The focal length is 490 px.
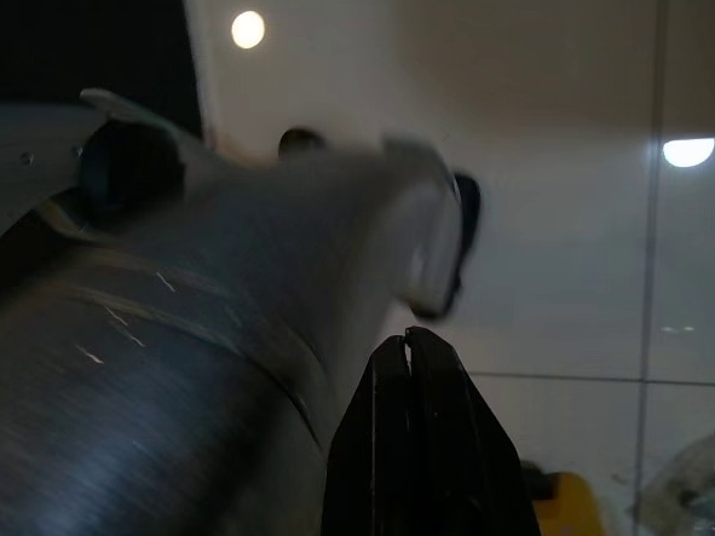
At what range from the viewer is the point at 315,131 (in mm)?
608

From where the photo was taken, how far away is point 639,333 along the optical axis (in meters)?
0.58

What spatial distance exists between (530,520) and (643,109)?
57.9 centimetres

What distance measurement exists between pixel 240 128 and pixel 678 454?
2.213 feet

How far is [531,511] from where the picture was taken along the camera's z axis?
64 millimetres

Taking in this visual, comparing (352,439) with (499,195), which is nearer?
(352,439)

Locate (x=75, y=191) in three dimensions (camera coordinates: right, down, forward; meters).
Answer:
(-0.185, -0.050, 0.323)

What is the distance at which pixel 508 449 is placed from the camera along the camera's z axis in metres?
0.07

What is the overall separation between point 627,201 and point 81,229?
53.6 cm

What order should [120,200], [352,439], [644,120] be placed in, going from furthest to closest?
[644,120] > [120,200] > [352,439]

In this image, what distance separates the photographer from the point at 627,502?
627 millimetres

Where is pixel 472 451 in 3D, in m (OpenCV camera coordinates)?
(0.017, 0.026, 0.071)

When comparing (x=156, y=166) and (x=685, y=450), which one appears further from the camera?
(x=685, y=450)

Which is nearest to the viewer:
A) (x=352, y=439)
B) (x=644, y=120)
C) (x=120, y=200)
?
(x=352, y=439)

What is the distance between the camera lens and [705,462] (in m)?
0.59

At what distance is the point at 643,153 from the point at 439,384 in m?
0.56

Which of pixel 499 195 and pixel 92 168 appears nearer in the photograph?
pixel 92 168

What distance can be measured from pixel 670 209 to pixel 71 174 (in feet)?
1.89

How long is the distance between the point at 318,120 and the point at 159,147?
28.4cm

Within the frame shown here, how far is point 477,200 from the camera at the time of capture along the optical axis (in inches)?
22.74

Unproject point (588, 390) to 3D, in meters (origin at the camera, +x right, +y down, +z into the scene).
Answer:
(0.291, 0.154, 0.614)

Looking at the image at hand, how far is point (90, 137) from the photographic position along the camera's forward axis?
334mm

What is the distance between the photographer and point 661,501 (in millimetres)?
614
